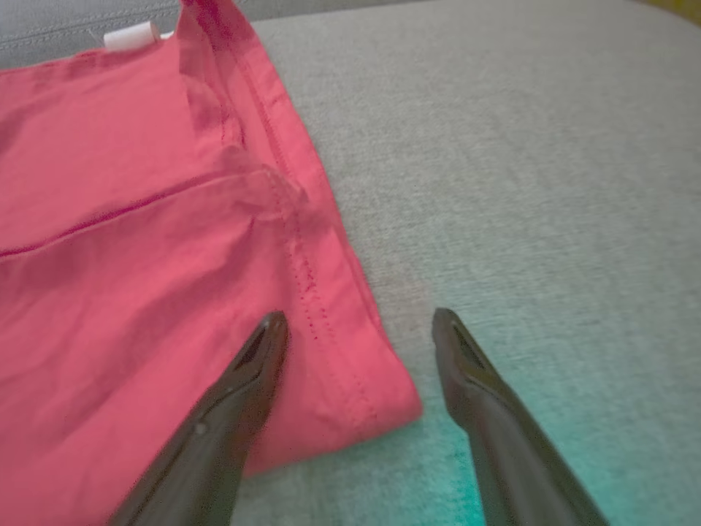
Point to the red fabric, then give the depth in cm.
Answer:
(69, 293), 10.3 cm

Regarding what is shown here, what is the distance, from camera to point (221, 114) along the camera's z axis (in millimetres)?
154

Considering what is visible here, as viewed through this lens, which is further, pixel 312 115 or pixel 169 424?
pixel 312 115

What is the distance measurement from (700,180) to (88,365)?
229 millimetres

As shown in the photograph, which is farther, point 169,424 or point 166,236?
point 166,236

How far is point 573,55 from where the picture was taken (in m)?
0.199

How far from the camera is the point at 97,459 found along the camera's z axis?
0.266ft

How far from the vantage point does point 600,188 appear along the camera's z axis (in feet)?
0.462

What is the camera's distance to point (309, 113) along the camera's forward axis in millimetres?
167

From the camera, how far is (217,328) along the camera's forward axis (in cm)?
9.8

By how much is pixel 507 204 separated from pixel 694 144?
0.103 metres

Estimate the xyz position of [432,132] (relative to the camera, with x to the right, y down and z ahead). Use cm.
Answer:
(3.5, -5.5, 15.8)

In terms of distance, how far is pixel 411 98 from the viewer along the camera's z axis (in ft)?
0.567

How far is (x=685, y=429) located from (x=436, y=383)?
0.072 m

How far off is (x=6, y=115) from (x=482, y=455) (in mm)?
232

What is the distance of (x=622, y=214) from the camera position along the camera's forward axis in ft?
0.438

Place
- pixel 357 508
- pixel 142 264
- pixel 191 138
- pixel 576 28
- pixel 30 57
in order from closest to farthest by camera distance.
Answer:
pixel 357 508
pixel 142 264
pixel 191 138
pixel 576 28
pixel 30 57

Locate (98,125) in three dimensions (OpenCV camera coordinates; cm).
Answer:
(-11.2, -6.1, 16.3)
